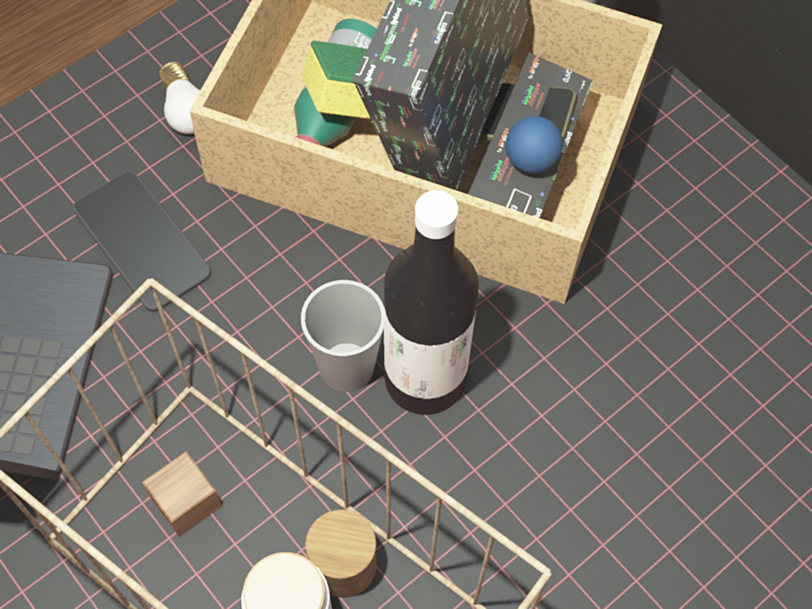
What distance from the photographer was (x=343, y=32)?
4.112 ft

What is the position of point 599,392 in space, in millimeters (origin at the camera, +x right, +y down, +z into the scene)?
(180, 82, 1144)

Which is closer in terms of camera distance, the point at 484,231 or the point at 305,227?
the point at 484,231

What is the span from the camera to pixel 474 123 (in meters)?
1.144

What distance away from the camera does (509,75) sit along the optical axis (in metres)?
1.305

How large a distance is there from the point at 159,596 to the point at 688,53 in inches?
43.12

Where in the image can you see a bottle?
(429, 312)

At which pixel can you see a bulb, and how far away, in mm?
(178, 97), 1233 mm

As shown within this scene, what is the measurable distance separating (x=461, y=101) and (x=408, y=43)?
0.097 metres

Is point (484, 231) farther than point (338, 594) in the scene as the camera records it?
Yes

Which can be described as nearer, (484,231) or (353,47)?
(484,231)

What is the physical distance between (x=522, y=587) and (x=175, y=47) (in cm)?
67.7

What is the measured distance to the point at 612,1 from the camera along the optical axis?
1.805 meters

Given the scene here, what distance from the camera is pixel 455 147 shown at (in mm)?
1115

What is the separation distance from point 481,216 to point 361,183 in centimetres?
11.7

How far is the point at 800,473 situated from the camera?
1.111m

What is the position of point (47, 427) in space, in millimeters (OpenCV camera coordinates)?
(-323, 111, 1109)

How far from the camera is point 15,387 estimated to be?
3.691ft

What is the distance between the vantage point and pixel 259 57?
4.088ft
